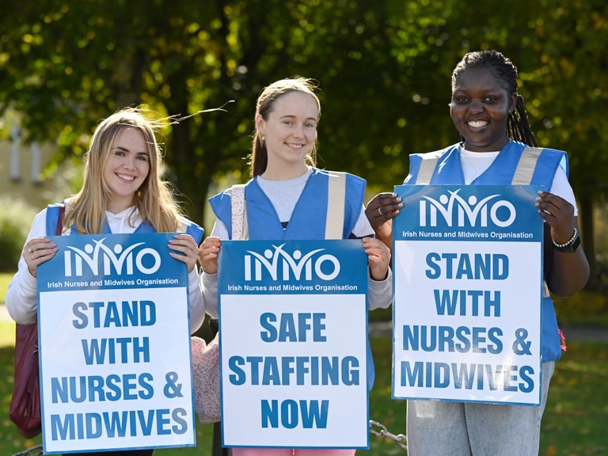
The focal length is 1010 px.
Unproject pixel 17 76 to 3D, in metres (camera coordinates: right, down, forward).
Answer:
(-3.90, -2.06, 13.71)

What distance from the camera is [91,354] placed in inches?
151

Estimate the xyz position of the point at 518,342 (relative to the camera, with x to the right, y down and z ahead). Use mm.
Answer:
(774, 414, 3684)

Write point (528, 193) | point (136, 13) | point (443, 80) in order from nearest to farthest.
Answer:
point (528, 193) → point (136, 13) → point (443, 80)

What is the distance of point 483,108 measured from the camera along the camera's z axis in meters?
3.68

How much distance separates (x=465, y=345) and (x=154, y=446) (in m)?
1.23

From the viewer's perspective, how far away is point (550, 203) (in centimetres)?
353

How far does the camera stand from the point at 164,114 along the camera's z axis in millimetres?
14483

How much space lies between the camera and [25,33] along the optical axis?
1336 cm

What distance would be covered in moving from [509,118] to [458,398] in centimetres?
111

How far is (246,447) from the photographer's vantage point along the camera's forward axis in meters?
3.87

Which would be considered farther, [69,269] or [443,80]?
[443,80]

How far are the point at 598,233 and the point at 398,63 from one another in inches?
151

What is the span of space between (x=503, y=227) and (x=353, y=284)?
590 mm

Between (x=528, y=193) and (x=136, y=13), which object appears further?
(x=136, y=13)

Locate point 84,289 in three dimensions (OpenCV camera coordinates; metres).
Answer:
(-0.84, 0.23, 3.85)

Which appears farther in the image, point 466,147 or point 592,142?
point 592,142

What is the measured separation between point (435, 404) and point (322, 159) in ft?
33.5

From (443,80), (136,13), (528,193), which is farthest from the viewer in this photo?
(443,80)

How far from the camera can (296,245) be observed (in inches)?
149

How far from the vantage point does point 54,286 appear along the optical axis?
151 inches

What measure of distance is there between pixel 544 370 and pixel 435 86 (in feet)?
37.8

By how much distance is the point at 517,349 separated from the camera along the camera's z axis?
369 cm
